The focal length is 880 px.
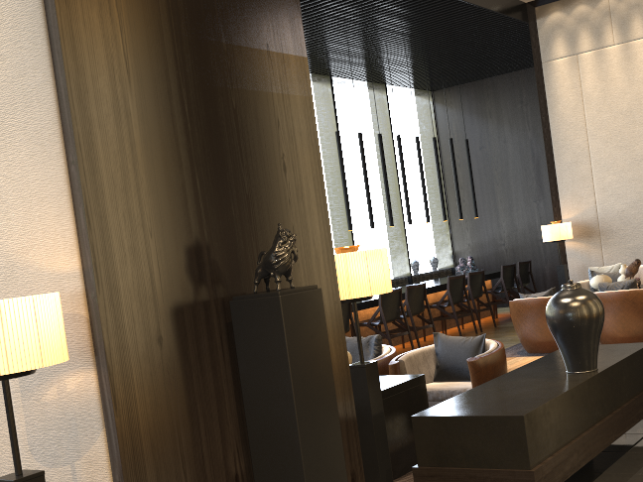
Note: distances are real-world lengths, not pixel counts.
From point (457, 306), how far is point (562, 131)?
106 inches

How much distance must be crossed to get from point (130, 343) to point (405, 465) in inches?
102

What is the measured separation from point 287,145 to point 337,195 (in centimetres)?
944

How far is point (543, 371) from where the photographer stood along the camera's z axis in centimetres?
476

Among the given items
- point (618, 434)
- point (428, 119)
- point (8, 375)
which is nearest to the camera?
point (8, 375)

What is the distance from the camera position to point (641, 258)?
10.5 m

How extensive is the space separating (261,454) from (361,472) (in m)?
0.78

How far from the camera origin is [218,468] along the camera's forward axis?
3.12m

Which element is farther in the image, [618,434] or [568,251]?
[568,251]

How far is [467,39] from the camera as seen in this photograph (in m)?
11.8

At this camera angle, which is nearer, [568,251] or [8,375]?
[8,375]

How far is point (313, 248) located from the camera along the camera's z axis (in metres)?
3.69

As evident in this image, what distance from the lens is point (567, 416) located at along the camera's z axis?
4080mm

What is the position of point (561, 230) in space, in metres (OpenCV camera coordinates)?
(2.97, -0.13, 10.72)

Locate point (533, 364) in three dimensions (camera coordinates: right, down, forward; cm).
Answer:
(124, 72, 505)

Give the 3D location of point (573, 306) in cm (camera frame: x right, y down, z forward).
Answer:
(131, 34, 447)

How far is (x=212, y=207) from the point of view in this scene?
326 cm

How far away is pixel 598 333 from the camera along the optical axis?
4.52m

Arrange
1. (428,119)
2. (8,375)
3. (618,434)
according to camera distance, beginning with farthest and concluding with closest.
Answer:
(428,119)
(618,434)
(8,375)

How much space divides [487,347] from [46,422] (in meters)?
3.46

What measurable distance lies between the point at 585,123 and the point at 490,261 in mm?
4612

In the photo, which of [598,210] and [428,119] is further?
[428,119]

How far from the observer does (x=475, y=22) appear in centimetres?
1091
